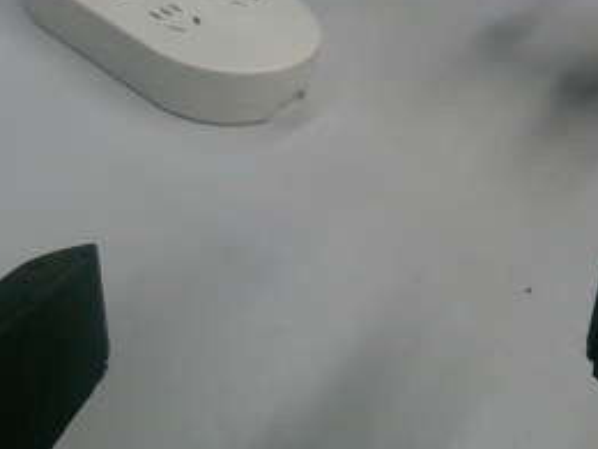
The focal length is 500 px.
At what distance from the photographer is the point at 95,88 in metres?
0.241

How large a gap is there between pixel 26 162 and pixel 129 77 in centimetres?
6.5

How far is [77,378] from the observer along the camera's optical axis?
0.077m

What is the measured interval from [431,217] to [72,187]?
0.155 m

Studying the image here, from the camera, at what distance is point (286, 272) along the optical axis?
0.194 m

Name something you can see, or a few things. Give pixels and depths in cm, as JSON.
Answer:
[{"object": "white oval plastic power strip", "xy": [171, 21], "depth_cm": 23.7}]

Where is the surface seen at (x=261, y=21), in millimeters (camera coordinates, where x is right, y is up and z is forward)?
(-19, 102, 253)

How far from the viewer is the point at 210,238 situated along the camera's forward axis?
0.198 meters

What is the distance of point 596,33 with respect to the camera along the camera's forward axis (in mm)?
405

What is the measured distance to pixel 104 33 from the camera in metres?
0.234

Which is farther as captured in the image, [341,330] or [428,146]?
[428,146]

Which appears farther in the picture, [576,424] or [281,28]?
[281,28]

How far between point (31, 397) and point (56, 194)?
0.484 feet

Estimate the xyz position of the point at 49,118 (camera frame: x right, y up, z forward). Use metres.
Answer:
(-0.111, 0.047, 0.223)

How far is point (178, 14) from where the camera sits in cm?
24.2

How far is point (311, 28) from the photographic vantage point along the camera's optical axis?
0.259 m

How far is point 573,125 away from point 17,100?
12.18 inches

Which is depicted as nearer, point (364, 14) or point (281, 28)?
point (281, 28)
